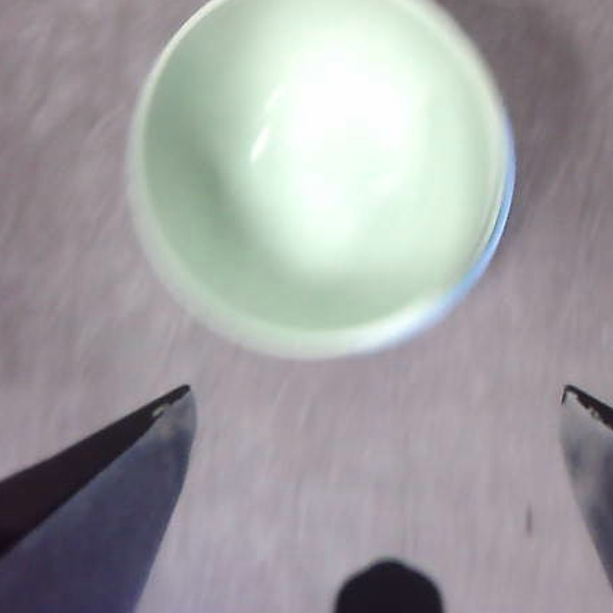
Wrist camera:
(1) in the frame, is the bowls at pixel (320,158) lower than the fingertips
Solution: no
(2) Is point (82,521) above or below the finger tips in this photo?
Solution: below
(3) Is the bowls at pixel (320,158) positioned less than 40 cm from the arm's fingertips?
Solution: yes
